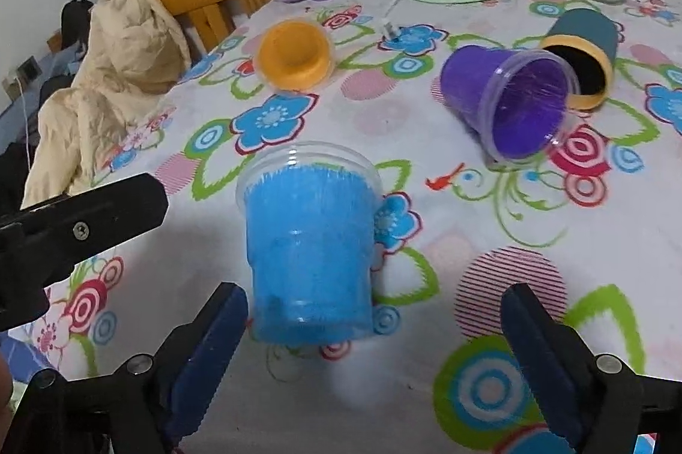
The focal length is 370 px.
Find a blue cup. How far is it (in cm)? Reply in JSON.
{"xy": [310, 247], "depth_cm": 14.3}
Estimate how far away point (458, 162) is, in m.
0.241
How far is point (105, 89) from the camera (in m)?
0.619
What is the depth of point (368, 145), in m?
0.270
